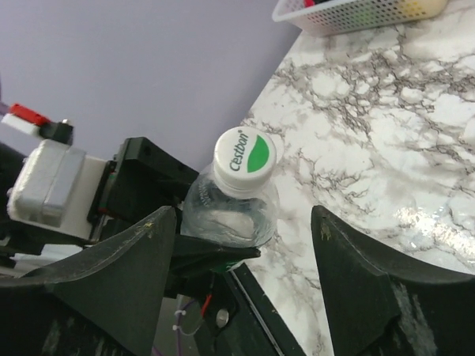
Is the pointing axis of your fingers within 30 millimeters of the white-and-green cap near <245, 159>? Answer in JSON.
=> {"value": true}
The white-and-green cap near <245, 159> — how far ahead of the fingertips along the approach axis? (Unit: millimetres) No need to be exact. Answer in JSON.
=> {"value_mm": 25}
